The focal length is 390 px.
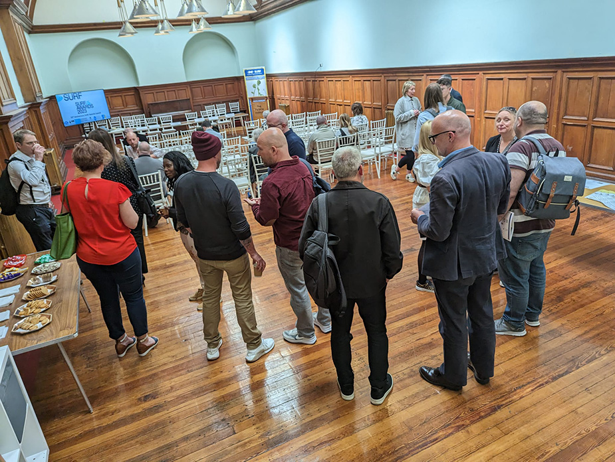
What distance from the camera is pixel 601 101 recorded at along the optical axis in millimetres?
5129

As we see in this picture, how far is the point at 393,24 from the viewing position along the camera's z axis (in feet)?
28.0

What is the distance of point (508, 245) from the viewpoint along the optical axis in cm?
270

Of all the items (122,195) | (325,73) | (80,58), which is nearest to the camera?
(122,195)

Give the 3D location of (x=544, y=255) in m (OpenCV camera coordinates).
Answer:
(2.39, 0.24, 3.95)

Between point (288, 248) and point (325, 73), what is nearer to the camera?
point (288, 248)

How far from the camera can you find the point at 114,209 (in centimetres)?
247

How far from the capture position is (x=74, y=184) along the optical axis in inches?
94.8

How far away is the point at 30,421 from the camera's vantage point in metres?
1.97

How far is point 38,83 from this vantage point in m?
11.0

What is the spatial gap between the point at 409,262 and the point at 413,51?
5867mm

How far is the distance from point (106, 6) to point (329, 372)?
16062mm

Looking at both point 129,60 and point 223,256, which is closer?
point 223,256

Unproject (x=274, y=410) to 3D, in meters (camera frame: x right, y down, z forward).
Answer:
(-0.20, 1.11, 2.41)

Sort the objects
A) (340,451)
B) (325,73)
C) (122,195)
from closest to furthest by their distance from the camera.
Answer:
(340,451) → (122,195) → (325,73)

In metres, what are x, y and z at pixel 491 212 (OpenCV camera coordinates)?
(0.95, -0.10, 2.02)

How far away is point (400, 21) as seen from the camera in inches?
327

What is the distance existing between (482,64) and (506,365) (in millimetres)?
5711

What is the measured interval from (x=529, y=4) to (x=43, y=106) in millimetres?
10598

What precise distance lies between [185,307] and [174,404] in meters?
1.25

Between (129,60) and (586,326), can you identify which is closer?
(586,326)

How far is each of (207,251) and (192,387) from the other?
95cm

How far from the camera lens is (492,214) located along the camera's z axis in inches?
80.3
